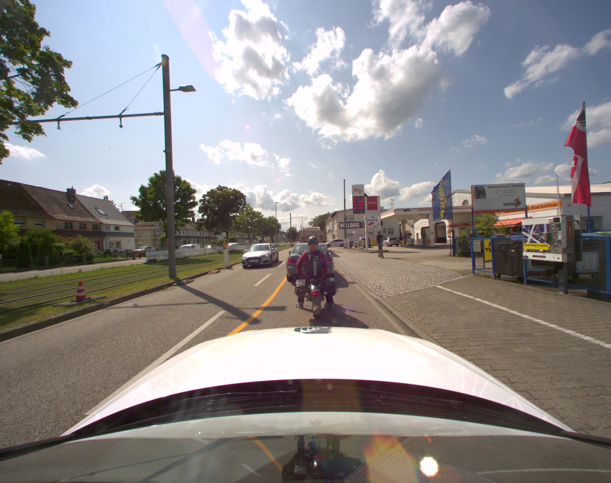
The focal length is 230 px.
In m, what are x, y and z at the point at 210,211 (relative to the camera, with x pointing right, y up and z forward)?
(-17.17, 4.90, 39.56)

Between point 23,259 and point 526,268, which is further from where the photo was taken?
point 23,259

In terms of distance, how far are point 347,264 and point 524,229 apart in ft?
28.4

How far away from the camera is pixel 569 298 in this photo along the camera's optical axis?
4750 mm

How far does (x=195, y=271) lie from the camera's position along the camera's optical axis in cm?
1271

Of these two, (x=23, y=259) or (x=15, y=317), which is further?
(x=23, y=259)

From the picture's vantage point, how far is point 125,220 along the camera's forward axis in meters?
42.8

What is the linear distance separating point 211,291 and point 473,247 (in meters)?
9.14

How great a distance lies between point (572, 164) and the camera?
8402mm

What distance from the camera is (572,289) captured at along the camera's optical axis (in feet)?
19.1

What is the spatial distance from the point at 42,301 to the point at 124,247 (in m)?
41.6

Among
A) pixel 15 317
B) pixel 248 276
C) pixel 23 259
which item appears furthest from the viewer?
pixel 23 259

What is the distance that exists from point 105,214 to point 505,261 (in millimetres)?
52753

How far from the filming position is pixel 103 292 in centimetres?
796

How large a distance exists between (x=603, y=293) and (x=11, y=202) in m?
47.6

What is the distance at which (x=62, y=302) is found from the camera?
652cm

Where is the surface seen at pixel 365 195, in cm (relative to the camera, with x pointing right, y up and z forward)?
(629, 489, 2560)

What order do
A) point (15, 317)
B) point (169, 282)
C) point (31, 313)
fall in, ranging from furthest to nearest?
point (169, 282), point (31, 313), point (15, 317)

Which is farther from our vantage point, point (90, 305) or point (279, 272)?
point (279, 272)

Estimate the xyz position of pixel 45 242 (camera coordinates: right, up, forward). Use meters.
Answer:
(-23.68, -0.20, 20.47)

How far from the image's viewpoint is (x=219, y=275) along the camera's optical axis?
11.6 meters

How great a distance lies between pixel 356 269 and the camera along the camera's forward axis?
11.3m

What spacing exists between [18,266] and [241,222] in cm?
2850
